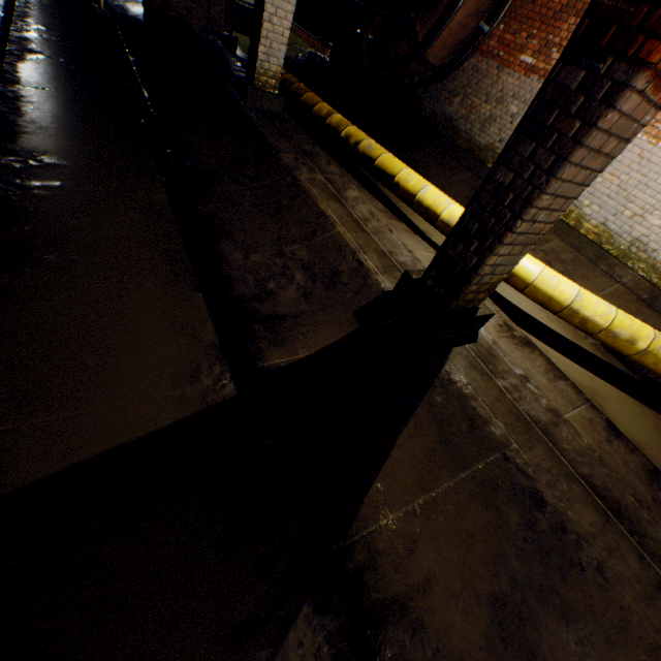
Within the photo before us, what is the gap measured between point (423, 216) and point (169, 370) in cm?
405

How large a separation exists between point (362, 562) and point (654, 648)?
1.50m

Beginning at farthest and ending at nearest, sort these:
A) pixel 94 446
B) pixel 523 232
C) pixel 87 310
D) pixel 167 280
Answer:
1. pixel 167 280
2. pixel 87 310
3. pixel 523 232
4. pixel 94 446

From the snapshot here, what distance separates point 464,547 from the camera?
6.36 ft

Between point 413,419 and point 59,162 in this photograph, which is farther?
point 59,162

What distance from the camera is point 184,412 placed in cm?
214

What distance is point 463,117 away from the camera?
7.64 metres

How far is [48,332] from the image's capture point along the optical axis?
220 centimetres

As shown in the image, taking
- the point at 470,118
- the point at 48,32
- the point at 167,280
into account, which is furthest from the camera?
the point at 470,118

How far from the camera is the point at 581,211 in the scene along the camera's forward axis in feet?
19.6

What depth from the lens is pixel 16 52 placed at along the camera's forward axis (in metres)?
4.91

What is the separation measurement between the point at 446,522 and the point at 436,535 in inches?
4.3

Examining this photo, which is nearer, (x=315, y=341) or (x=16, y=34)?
(x=315, y=341)

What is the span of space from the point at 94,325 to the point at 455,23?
321 inches

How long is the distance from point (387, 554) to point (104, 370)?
207 cm

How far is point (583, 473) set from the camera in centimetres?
229

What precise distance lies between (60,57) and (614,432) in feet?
30.3

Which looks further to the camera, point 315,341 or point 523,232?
point 315,341

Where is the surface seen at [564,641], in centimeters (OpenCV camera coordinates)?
(121, 161, 171)

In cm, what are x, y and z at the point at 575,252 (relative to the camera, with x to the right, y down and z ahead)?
(442, -141, 596)

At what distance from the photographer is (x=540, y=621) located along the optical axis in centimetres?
175

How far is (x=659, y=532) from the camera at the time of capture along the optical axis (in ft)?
7.07

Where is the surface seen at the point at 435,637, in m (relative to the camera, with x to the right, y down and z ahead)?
(0.52, 1.54, 1.65)
